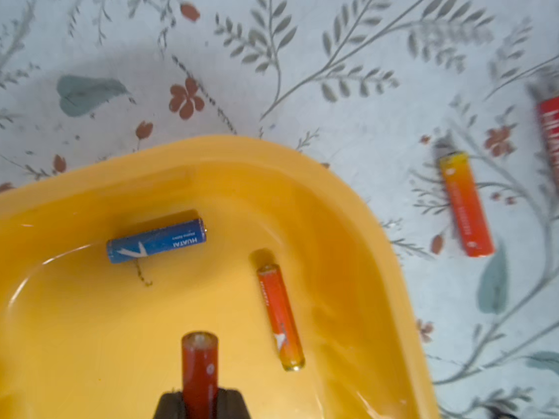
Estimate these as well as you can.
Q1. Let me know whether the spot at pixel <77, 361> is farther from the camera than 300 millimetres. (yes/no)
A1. No.

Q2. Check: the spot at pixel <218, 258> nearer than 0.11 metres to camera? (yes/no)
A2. No.

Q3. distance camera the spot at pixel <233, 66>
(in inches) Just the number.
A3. 5.8

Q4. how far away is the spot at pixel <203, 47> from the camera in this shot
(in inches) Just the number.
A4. 5.7

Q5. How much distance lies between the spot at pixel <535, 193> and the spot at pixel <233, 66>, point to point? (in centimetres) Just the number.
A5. 14.1

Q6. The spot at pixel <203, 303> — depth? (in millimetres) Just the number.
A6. 140

